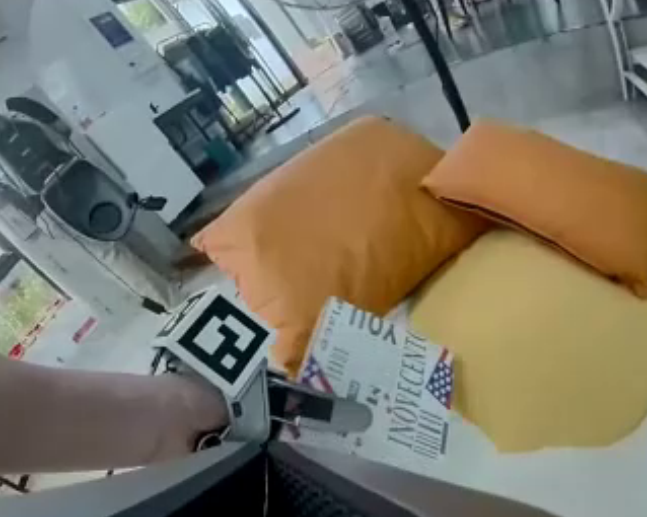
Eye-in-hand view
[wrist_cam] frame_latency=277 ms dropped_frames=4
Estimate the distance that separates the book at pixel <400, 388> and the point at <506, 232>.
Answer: 33 cm
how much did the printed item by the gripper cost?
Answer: Can't tell the price from the photo.
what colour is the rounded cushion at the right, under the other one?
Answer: It's yellow.
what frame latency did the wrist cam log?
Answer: 277 ms
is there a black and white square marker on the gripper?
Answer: Yes, there is.
